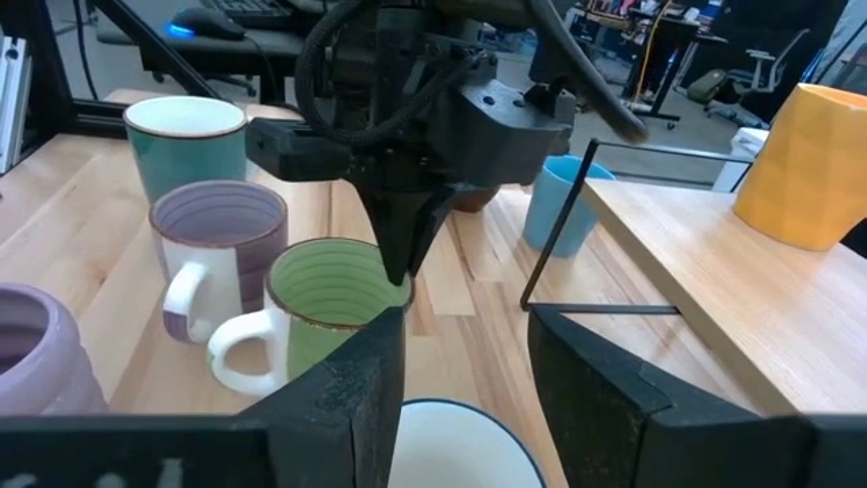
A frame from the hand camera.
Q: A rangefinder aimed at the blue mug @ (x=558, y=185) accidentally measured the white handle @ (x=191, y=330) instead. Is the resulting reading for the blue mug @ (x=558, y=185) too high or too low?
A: too low
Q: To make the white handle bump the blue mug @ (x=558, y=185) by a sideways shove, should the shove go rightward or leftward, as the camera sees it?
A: rightward
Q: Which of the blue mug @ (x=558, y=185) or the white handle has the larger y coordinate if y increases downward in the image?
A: the white handle
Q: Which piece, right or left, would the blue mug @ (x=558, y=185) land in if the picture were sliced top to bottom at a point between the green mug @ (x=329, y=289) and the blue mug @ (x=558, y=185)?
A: right
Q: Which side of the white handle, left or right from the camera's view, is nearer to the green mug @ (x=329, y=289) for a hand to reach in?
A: right
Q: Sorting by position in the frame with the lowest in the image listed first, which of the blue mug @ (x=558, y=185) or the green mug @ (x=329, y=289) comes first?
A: the green mug
